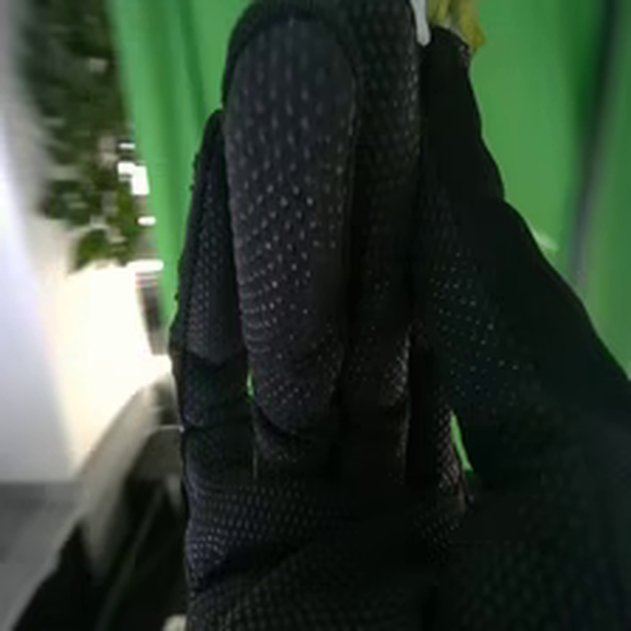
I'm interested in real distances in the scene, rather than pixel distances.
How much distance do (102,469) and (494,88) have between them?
10.784ft

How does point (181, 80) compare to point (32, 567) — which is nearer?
point (181, 80)

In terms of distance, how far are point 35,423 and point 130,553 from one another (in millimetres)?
924

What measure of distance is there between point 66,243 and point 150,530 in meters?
1.493

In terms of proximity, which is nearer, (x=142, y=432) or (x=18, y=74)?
(x=18, y=74)

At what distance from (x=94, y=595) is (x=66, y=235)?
1682 millimetres

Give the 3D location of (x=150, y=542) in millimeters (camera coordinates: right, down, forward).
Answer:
(-1434, 1098, 2696)

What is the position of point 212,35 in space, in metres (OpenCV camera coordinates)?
(-0.381, -0.563, 1.137)

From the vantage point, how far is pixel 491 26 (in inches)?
40.66

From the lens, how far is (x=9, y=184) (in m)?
2.100

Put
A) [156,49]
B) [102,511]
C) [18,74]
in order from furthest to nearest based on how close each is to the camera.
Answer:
1. [102,511]
2. [18,74]
3. [156,49]

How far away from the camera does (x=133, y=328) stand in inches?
126.47

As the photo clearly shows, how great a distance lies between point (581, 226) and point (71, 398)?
3.176 metres

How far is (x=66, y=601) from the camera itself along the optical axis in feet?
8.004

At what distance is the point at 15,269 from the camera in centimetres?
221.3

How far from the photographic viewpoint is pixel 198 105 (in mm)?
1182

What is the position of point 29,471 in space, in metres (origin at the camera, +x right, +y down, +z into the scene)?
(-2.314, 0.712, 2.526)

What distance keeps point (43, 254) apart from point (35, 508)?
1.196 meters

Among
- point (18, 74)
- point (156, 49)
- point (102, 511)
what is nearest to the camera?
point (156, 49)

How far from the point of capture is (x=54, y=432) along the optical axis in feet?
8.121

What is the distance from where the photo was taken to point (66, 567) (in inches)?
96.67

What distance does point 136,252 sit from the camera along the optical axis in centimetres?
282.1

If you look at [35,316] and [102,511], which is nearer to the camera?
[35,316]
